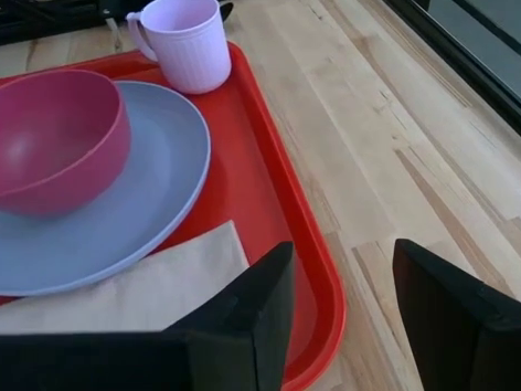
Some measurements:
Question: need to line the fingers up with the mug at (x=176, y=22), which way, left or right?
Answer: Left.

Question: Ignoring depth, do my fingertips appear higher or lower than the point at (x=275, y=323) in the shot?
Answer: Higher.

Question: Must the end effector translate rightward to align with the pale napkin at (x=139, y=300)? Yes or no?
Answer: No.

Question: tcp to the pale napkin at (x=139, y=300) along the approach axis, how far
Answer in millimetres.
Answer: 143 millimetres.

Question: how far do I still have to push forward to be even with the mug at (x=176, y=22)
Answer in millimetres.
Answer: 369 millimetres.

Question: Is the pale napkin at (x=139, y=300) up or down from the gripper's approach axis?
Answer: Down.

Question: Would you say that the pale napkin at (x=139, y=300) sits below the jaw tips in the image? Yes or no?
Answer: Yes.

